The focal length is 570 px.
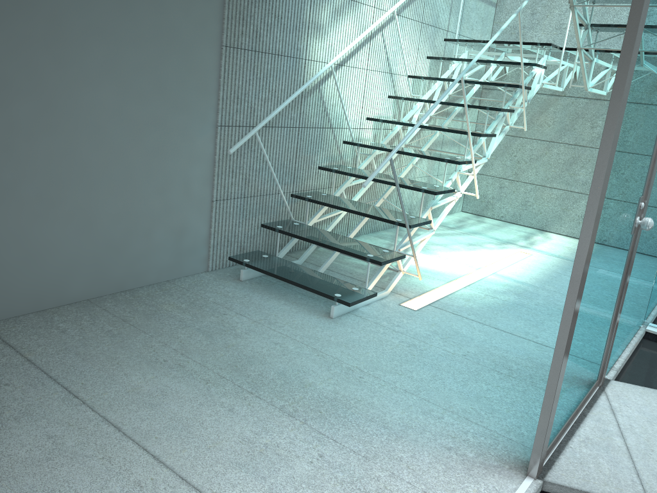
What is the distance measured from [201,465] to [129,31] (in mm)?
1835

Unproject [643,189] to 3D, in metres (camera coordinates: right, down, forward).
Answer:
(1.15, -0.14, 2.08)

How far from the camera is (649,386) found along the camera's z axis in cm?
252

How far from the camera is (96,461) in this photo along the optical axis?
158 cm

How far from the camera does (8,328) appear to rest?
2.27 meters

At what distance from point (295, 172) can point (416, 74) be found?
4.96 ft

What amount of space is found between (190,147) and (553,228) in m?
3.61

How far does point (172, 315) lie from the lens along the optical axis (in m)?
2.56

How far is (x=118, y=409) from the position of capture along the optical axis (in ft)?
5.98

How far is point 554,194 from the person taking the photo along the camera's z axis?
203 inches

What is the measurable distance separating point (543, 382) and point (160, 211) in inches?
75.9

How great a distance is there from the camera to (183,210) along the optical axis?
2.95m

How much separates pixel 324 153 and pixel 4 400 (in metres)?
2.43

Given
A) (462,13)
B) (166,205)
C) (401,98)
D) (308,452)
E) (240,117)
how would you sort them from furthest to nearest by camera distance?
(462,13) → (401,98) → (240,117) → (166,205) → (308,452)

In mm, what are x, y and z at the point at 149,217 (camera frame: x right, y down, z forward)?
(-879, -43, 2797)

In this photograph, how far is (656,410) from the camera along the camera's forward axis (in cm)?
220

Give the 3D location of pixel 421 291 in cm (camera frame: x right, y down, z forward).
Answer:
(53, 37, 324)

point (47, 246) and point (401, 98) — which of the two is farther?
point (401, 98)

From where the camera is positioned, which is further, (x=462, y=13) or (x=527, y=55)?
(x=462, y=13)

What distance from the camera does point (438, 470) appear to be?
1.70 meters

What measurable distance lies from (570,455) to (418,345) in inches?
32.4

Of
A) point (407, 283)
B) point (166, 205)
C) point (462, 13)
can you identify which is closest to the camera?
point (166, 205)

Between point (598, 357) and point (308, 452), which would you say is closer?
point (308, 452)
